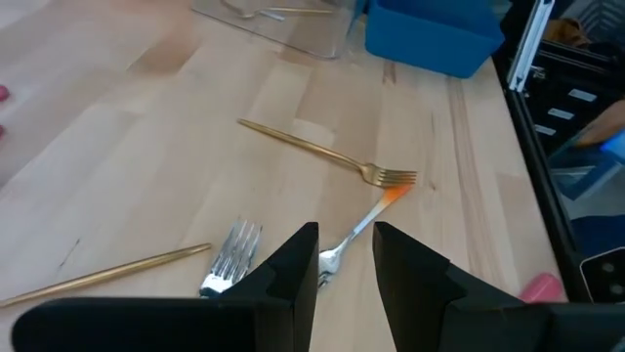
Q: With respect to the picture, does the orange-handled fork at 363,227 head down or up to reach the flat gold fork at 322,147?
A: up
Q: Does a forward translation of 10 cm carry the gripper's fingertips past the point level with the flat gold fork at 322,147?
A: no
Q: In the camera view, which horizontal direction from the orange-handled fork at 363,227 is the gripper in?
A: left
